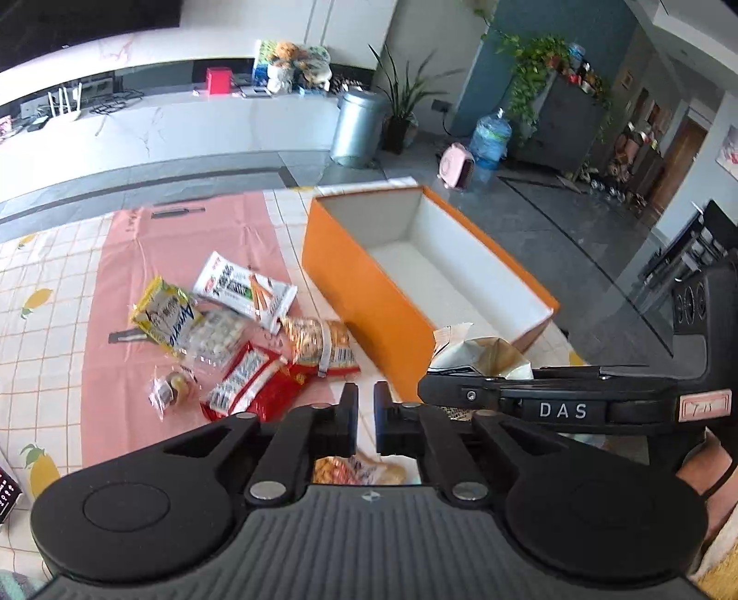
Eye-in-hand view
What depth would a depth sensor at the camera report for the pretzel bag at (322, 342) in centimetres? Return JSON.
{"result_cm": 35.3}
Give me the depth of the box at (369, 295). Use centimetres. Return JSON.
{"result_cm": 37.9}
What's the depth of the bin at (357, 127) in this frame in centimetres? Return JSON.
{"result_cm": 155.9}
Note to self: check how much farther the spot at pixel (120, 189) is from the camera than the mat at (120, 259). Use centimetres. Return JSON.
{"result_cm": 74.7}
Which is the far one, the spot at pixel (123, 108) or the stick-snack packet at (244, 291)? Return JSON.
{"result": "spot at pixel (123, 108)"}
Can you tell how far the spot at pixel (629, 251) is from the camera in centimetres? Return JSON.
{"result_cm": 224.6}
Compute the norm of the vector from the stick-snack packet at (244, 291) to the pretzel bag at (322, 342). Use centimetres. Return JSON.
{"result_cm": 13.0}
